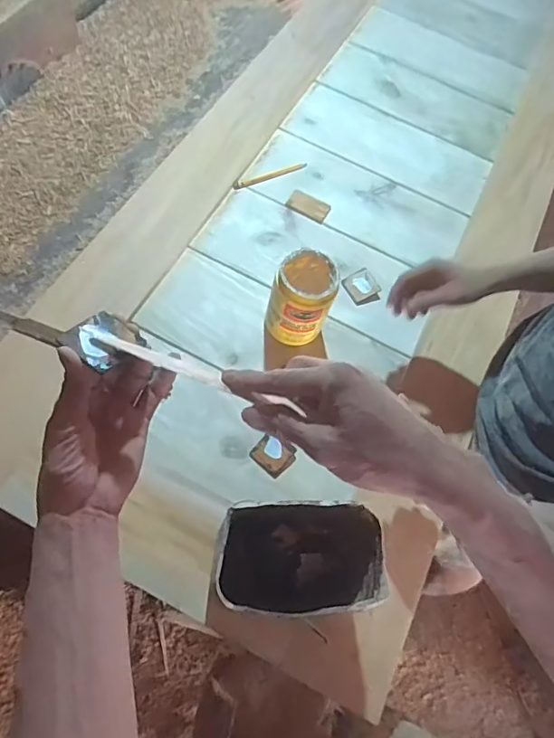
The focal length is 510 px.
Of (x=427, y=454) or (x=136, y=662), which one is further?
(x=136, y=662)

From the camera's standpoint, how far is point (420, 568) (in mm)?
688

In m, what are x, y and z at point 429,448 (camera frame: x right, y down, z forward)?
(0.103, 0.053, 0.343)

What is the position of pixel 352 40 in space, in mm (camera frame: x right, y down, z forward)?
(174, -758, 1171)

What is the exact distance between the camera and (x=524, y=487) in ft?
2.091

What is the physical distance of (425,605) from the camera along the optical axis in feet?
4.446

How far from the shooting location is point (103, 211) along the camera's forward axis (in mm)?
937

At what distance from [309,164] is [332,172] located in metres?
0.049

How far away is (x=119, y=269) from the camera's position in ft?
2.743

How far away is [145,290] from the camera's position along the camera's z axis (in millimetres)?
833

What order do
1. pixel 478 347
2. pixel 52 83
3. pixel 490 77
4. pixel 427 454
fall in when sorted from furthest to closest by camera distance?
1. pixel 490 77
2. pixel 52 83
3. pixel 478 347
4. pixel 427 454

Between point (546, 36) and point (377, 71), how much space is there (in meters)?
0.466

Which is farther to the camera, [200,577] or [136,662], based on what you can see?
[136,662]

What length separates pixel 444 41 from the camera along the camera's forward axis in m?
1.230

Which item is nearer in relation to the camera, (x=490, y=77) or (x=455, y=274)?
(x=455, y=274)

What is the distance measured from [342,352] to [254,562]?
370 mm

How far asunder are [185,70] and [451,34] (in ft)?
2.186

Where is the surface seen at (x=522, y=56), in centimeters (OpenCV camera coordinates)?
(58.8, -74.8, 121.6)

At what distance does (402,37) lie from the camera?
1216 millimetres

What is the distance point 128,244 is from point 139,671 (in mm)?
1032

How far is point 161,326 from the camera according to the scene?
2.663 feet

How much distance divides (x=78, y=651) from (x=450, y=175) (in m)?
1.016

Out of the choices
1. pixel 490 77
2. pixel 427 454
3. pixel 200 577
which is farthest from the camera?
pixel 490 77
